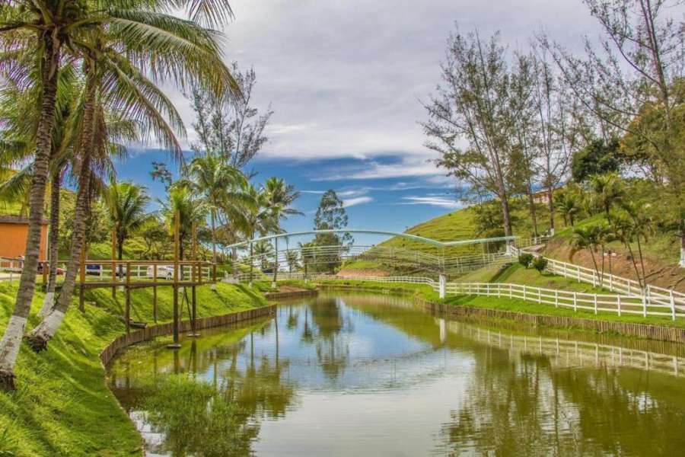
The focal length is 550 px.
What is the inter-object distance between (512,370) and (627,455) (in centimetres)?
711

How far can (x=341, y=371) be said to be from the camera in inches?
647

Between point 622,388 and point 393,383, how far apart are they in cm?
546

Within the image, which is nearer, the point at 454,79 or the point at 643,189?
the point at 643,189

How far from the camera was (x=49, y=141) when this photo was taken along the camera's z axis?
31.8ft

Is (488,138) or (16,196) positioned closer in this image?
(16,196)

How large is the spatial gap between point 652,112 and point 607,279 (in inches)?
329

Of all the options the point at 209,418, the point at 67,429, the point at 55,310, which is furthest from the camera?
the point at 55,310

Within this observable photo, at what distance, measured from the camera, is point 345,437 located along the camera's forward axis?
9711 mm

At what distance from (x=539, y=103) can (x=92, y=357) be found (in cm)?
3856

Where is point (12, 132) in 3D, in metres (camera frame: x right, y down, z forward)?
(-9.38, -2.72, 15.63)

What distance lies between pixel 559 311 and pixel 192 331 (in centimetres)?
1625

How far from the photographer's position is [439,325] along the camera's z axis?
27703 millimetres

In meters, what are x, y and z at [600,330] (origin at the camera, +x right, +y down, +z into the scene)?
(9.99, 3.96, 21.27)

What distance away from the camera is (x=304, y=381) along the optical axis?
1482cm

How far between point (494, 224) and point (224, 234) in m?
26.5

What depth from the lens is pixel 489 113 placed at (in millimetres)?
38031

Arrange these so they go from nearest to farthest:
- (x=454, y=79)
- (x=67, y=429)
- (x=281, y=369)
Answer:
(x=67, y=429), (x=281, y=369), (x=454, y=79)

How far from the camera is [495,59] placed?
3756 centimetres

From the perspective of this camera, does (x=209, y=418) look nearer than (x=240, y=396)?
Yes

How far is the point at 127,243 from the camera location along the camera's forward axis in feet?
172

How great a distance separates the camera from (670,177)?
74.0 feet

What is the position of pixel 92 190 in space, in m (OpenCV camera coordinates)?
(-7.43, -1.14, 16.34)
